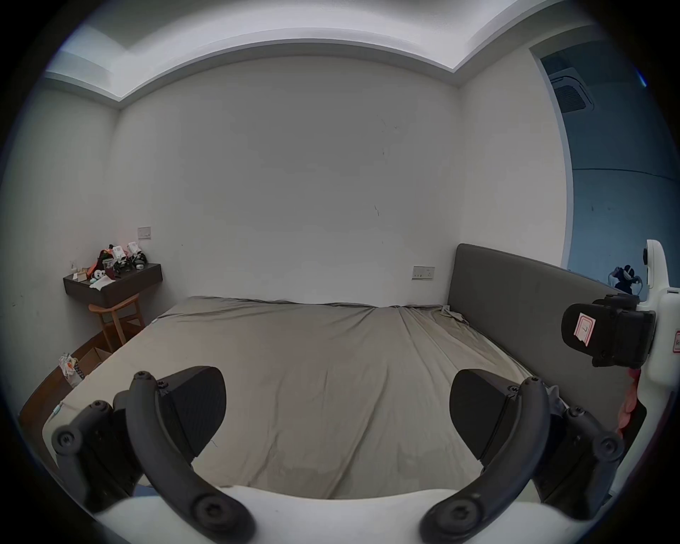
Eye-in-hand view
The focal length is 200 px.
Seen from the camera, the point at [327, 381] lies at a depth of 67.4 cm.
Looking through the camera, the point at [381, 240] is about 131.4 cm away.
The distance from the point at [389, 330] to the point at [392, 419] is 59.9 cm.
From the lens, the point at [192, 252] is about 119.7 cm away.
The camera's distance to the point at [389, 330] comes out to 108.1 cm.
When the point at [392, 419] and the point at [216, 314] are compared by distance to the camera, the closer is the point at [392, 419].
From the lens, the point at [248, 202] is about 116.3 cm away.
